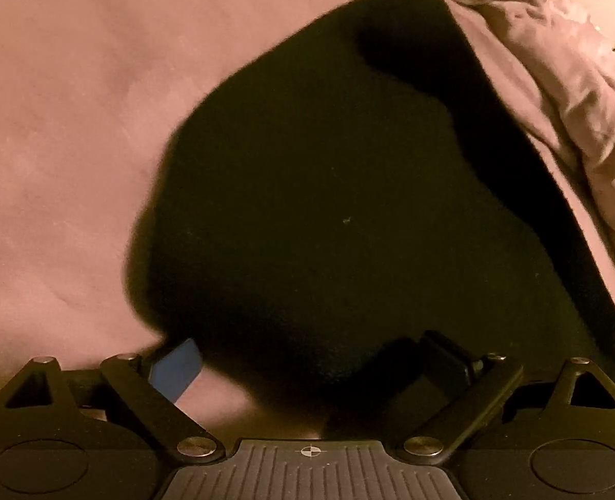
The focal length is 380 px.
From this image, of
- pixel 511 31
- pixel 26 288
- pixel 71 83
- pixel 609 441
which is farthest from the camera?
pixel 511 31

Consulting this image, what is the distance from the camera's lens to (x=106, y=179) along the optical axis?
14.8cm

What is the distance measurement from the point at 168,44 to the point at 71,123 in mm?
76

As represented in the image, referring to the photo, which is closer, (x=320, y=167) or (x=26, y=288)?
(x=26, y=288)

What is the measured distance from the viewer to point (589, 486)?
0.04 metres

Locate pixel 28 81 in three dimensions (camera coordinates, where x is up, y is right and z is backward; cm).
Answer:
(8.1, -13.5, -13.5)

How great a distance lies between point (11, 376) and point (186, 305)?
8.0 centimetres

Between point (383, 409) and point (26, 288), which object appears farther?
point (383, 409)

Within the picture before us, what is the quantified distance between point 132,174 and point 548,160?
0.47 meters

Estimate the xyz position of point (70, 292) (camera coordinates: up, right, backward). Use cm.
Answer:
(-1.7, -9.3, -12.9)

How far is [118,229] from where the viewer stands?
0.15 meters

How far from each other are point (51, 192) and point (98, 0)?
0.13 m

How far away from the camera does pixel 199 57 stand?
0.19m

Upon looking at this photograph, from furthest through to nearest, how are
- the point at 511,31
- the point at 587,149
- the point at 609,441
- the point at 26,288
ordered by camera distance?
1. the point at 587,149
2. the point at 511,31
3. the point at 26,288
4. the point at 609,441

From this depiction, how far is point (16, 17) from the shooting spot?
13.5cm

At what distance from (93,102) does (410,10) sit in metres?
0.20

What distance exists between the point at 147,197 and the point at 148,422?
113 millimetres

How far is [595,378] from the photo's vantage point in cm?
7.4

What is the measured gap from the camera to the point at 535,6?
1.152ft

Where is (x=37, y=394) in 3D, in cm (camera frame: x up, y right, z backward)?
(-3.8, -6.9, -7.5)

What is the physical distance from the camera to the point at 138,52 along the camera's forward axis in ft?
0.56

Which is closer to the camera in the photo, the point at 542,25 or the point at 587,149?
the point at 542,25

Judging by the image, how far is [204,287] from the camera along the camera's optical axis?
14.8 cm
